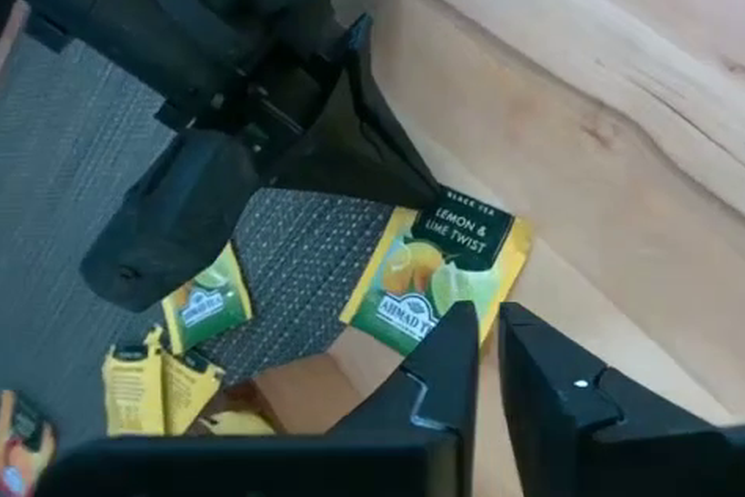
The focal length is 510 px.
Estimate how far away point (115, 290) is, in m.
0.149
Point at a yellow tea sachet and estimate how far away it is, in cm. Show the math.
Pixel: (451, 252)
Edges: (401, 351), (477, 201)
Size in the image = √((477 - 401)² + (351 - 201)²) = 168 px
Physical size ≈ 7.7 cm
Distance = focal length · physical size / size in the image = 510 · 7.7 / 168 = 23.4 cm
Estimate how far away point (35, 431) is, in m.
0.368
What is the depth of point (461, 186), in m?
0.229
